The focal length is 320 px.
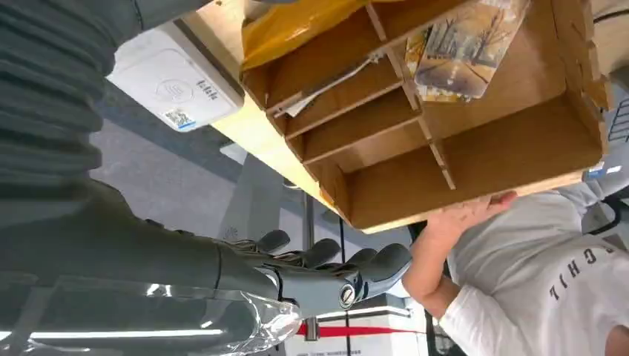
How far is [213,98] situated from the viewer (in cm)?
29.8

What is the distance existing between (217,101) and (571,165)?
28.7cm

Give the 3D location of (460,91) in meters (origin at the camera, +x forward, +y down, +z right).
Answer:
(0.246, -0.068, 0.112)

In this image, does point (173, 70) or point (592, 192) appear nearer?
point (173, 70)

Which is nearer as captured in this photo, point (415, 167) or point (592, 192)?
point (415, 167)

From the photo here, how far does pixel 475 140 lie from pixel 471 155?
1.4 centimetres

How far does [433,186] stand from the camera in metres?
0.27

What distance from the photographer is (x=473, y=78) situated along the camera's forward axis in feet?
0.78

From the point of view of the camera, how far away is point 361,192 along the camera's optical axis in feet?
1.01

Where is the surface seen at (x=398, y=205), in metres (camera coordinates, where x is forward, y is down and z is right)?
(0.280, 0.022, 0.073)

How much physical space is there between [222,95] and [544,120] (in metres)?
0.27

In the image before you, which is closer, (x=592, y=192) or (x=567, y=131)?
(x=567, y=131)

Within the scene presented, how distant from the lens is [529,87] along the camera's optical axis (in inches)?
9.37

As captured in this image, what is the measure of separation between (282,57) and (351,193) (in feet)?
0.46

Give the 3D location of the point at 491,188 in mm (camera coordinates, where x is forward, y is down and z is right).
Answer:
(242, 6, 134)

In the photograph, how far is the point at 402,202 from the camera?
0.28 m

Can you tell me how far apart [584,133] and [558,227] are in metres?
0.61

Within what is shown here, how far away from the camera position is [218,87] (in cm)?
28.8

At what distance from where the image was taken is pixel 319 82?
0.22 metres

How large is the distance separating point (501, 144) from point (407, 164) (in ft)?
0.25

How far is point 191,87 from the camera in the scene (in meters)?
0.29
